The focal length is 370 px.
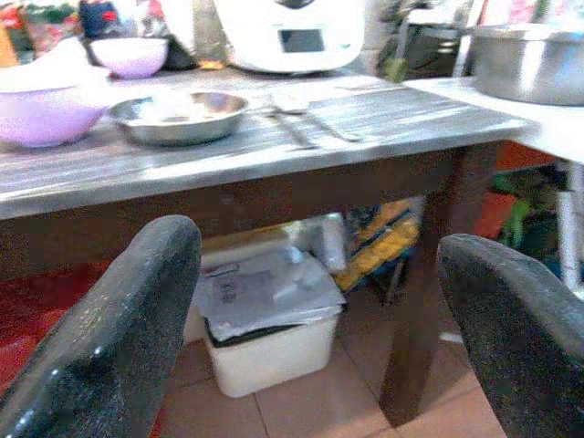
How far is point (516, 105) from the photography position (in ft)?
1.919

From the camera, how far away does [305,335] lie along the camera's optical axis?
86.9 centimetres

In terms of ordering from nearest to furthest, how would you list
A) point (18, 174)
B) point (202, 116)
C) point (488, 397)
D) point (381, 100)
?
point (488, 397)
point (18, 174)
point (202, 116)
point (381, 100)

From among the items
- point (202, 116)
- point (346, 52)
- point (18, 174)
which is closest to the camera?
point (18, 174)

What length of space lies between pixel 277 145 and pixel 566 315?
0.358 m

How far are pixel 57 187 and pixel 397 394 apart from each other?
30.69 inches

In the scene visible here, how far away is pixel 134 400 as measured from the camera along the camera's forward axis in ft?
0.212

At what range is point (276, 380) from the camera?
941mm

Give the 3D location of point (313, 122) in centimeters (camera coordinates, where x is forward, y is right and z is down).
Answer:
(47.2, 2.5, -11.9)

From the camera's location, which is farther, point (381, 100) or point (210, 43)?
point (210, 43)

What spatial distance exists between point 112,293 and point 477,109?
1.897 ft

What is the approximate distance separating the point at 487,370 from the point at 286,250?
918 mm

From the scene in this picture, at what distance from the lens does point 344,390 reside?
937mm

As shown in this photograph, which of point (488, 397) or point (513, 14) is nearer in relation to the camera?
point (488, 397)

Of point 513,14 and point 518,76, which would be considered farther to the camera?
point 513,14

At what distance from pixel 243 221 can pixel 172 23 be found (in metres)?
0.635

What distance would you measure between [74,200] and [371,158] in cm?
29.3

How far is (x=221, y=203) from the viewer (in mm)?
392

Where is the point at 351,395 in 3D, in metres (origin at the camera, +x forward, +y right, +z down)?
(0.925, 0.145, 0.450)

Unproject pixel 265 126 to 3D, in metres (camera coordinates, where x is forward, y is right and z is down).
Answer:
(0.457, -0.035, -0.111)

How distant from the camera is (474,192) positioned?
1.752ft

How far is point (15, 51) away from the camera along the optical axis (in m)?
0.677

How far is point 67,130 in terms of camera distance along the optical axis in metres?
0.379
